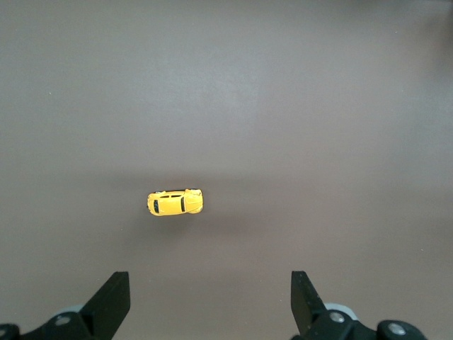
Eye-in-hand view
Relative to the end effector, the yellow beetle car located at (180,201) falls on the left.
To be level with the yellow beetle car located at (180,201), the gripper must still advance 14 in.
